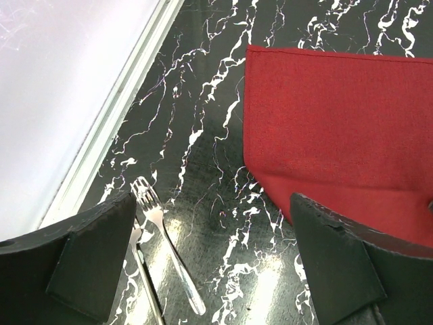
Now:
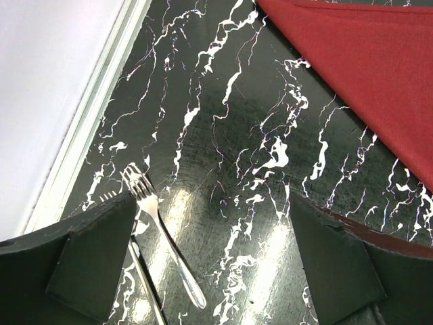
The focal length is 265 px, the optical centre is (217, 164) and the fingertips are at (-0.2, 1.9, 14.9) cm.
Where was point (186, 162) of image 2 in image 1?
[189, 177]
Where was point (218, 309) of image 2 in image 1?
[216, 315]
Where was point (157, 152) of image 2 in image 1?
[164, 167]
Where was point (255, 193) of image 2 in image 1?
[251, 206]
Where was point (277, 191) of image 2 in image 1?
[271, 204]
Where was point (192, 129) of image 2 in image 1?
[196, 148]
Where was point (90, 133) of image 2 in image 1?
[103, 150]
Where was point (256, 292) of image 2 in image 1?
[252, 298]
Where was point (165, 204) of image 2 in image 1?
[170, 215]
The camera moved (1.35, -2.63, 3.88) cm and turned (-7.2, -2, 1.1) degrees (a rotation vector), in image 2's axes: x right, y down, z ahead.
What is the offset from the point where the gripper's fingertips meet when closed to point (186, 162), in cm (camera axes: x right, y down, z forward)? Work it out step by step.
Match in image 1: (189, 177)
Lens distortion: small
Without the rotation = (189, 177) rotated by (7.2, 2, -1.1) degrees = (198, 144)
Disparity in y = 144 - 162 = -18 px
Pixels from centre = 144 - 164 = -20 px
Depth = (focal length · move down - pixels from centre · move ahead) / disparity = (265 · (-2.63) - (-20) · 3.88) / (-18) = (-696.95 - (-77.6)) / (-18) = -619.35 / (-18) = 34.4 cm
Right of the camera = (x - centre x) · depth / focal length = (186 - 217) · 34.4 / 265 = -4.0 cm
Down from the camera = (y - centre y) · depth / focal length = (162 - 164) · 34.4 / 265 = -0.3 cm
Offset = (right, down, depth) - fingertips = (-4.0, -0.3, 34.4) - (-0.2, 1.9, 14.9) = (-3.8, -2.2, 19.5) cm
Between the fingers? no
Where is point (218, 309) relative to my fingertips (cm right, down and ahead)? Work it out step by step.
Match in image 1: (216, 315)
Lens distortion: small
Without the rotation = (216, 315) rotated by (7.2, 2, -1.1) degrees = (227, 274)
Disparity in y = 274 - 309 = -35 px
Pixels from centre = 274 - 164 = 110 px
Depth = (focal length · move down - pixels from centre · move ahead) / disparity = (265 · (-2.63) - 110 · 3.88) / (-35) = (-696.95 - 426.8) / (-35) = -1123.75 / (-35) = 32.1 cm
Right of the camera = (x - centre x) · depth / focal length = (218 - 217) · 32.1 / 265 = 0.1 cm
Down from the camera = (y - centre y) · depth / focal length = (309 - 164) · 32.1 / 265 = 17.6 cm
Offset = (right, down, depth) - fingertips = (0.1, 17.6, 32.1) - (-0.2, 1.9, 14.9) = (0.3, 15.7, 17.2) cm
Between the fingers? no
